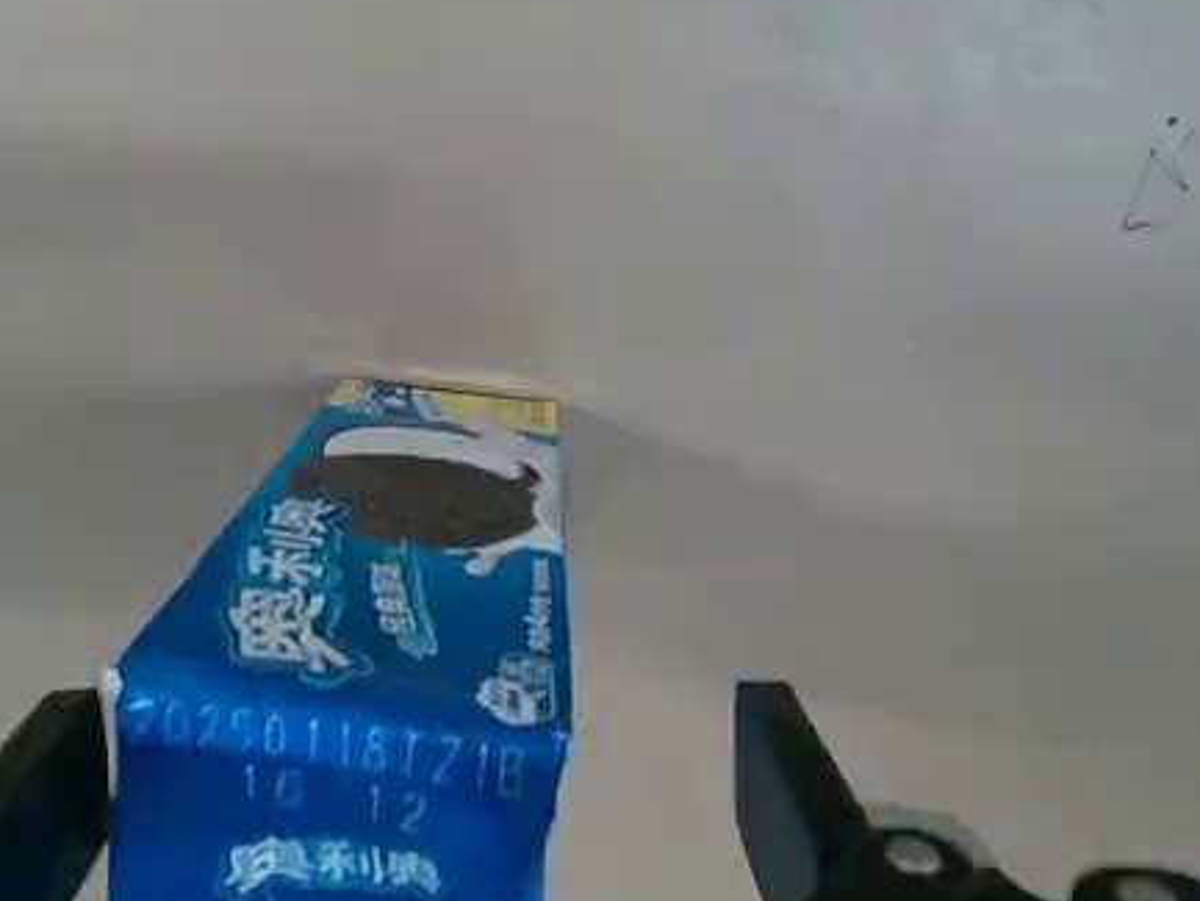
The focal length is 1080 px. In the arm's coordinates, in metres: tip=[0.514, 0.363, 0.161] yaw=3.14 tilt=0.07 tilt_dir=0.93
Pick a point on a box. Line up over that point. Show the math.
Box: pixel (339, 708)
Where the gripper would land: (429, 694)
Offset right in the image ≈ -0.010 m
Offset up in the image ≈ 0.007 m
Image right, in the arm's axes = (cos(yaw), sin(yaw)) = (cos(3.14), sin(3.14)) = (-1.000, 0.002)
Image up, in the arm's axes = (-sin(yaw), cos(yaw)) = (-0.002, -1.000)
Move = offset right · image right + offset up · image up = -0.010 · (-1.000, 0.002) + 0.007 · (-0.002, -1.000) = (0.010, -0.007) m
New position = tip + move = (0.514, 0.363) + (0.010, -0.007) = (0.524, 0.356) m
Length of the move = √(0.010² + (-0.007)²) = 0.012 m
Lined up before the move (within 0.02 m)? 0.012 < 0.02, so yes
